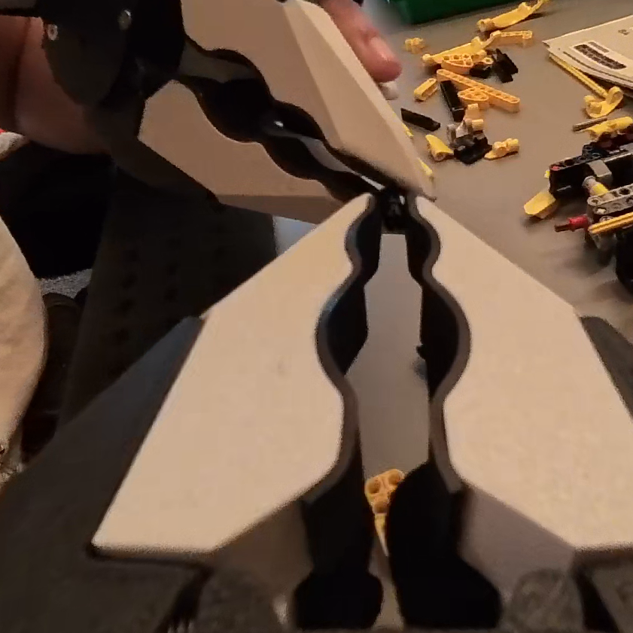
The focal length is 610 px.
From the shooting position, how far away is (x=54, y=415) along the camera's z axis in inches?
12.88

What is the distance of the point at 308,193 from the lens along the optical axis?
6.30 inches

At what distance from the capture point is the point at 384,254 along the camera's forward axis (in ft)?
1.08

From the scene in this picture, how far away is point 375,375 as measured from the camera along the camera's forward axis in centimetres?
27.1

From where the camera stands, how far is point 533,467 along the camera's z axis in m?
0.07

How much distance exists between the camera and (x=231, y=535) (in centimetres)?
6.9

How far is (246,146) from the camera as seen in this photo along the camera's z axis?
171 mm

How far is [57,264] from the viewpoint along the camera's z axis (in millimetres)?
536
